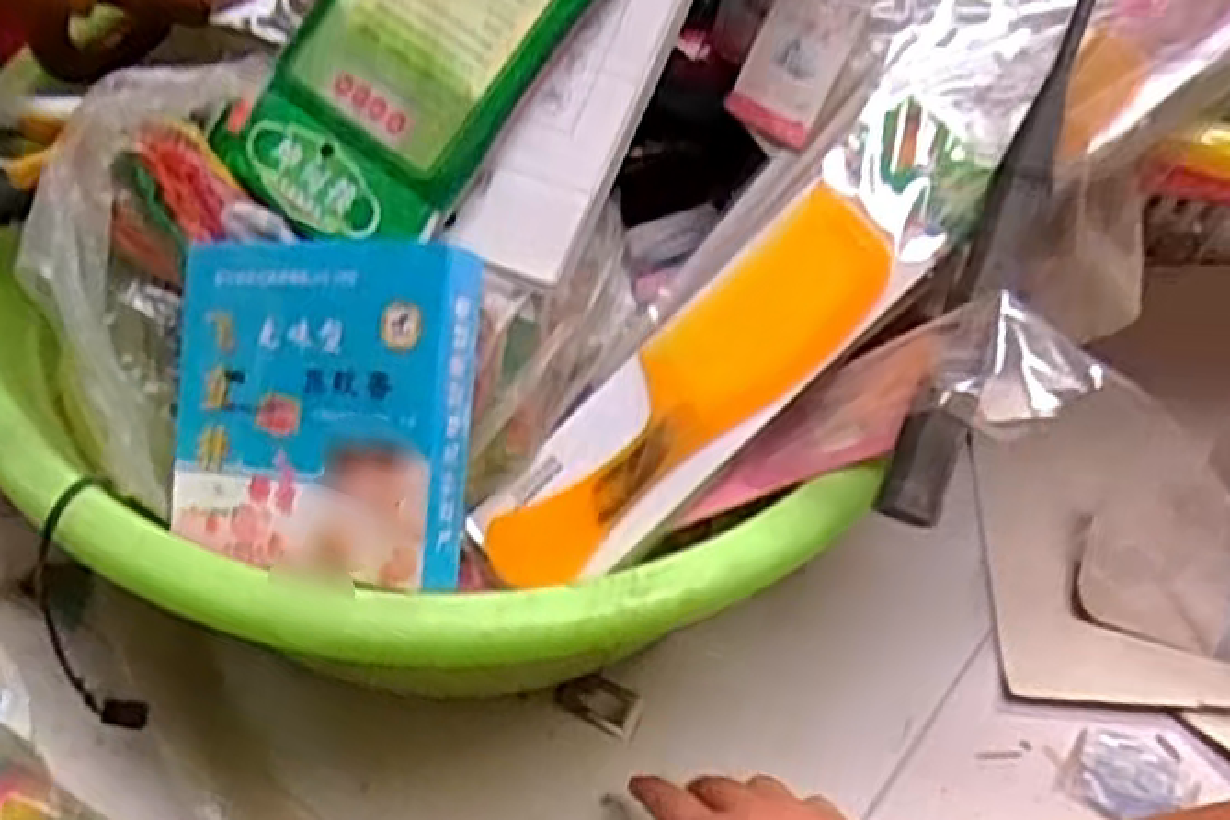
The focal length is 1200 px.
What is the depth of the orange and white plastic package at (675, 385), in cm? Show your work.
Opposite edges: (499, 577), (875, 223)
Real span ≈ 21.9 cm
Apparent span = sqrt((875 - 499)^2 + (577 - 223)^2) = 516 px
Depth = focal length * real span / apparent span = 1200 * 21.9 / 516 = 50.9 cm
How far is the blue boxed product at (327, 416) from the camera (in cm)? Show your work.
Opposite edges: (331, 240), (331, 578)
Real span ≈ 13.9 cm
Apparent span = 578 - 240 = 338 px
Depth = focal length * real span / apparent span = 1200 * 13.9 / 338 = 49.3 cm
